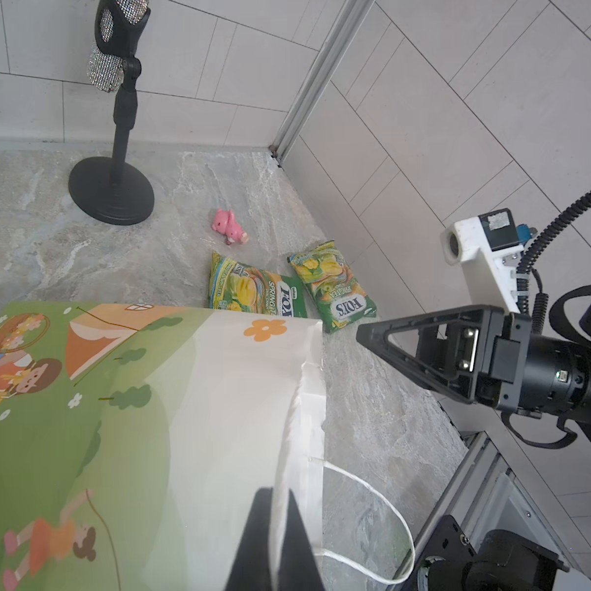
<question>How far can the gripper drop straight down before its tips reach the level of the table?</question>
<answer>About 29.7 centimeters.</answer>
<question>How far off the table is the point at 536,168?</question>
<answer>About 31.5 centimeters.</answer>
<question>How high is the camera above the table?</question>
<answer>About 39.2 centimeters.</answer>
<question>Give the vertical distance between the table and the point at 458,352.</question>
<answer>About 25.7 centimeters.</answer>
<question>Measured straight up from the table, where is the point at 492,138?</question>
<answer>About 30.0 centimeters.</answer>
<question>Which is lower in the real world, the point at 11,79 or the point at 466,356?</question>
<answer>The point at 11,79.</answer>
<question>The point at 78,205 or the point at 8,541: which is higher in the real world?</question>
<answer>The point at 8,541.</answer>
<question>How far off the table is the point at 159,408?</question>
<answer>About 22.1 centimeters.</answer>
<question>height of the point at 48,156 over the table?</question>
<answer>About 0.0 centimeters.</answer>
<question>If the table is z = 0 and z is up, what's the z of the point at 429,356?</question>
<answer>About 23.6 centimeters.</answer>
